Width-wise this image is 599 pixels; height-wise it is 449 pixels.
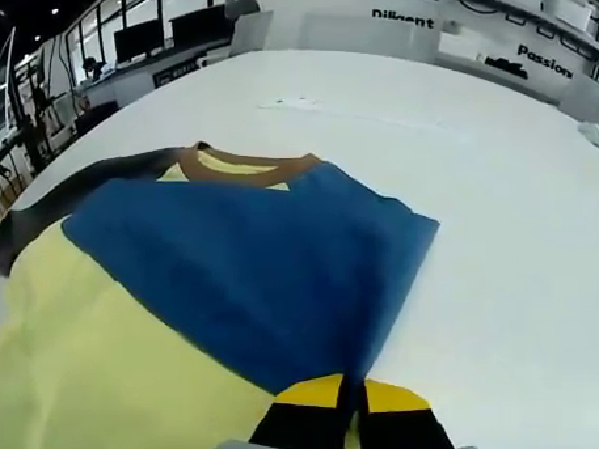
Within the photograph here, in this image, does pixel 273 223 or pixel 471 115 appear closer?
pixel 273 223

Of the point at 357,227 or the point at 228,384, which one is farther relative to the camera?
the point at 357,227

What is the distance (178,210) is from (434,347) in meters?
0.192

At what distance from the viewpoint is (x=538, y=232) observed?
0.549 feet

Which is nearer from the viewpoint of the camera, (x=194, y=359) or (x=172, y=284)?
(x=194, y=359)

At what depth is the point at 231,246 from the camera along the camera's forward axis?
167 millimetres

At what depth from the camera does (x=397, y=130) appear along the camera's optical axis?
0.297 meters

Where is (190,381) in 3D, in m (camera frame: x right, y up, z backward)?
(-0.058, -0.075, -0.115)

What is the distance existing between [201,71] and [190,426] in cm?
87.5

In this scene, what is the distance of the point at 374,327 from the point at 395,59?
0.856 meters

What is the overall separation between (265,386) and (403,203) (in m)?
0.149

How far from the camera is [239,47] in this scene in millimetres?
1860

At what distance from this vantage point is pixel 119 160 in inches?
10.83

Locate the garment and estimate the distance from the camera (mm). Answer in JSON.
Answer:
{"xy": [214, 279], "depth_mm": 150}

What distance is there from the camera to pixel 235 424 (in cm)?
9.9

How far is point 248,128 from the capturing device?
318mm

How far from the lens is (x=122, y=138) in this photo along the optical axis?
379 mm

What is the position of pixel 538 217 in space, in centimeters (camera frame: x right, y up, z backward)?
(20.9, 1.2, -17.9)
